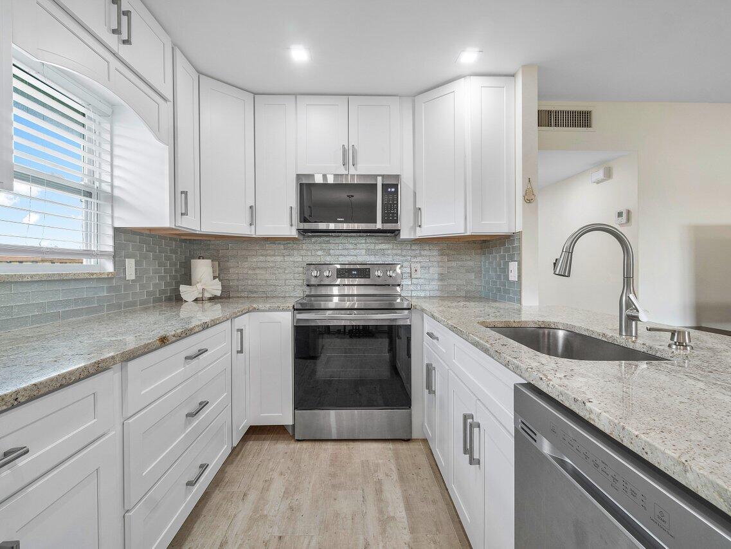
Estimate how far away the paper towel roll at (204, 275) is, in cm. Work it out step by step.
Edge pixels: (201, 257), (202, 299)
Physical span ≈ 29.6 cm
Span in pixels = √((202 − 201)² + (299 − 257)²) = 42 px
Focal length ≈ 350 px
Depth = focal length × physical span ÷ span in pixels = 350 × 29.6 ÷ 42 = 246.7 cm
